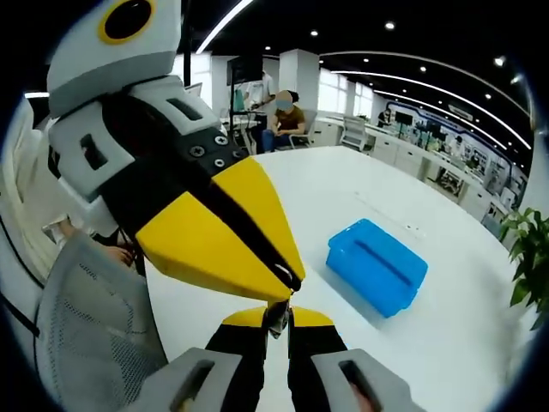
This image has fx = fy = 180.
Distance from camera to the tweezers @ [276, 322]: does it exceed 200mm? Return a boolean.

false

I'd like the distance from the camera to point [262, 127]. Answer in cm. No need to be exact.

207cm

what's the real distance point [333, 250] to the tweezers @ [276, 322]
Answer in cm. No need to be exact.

21cm

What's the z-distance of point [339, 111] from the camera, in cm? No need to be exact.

412cm

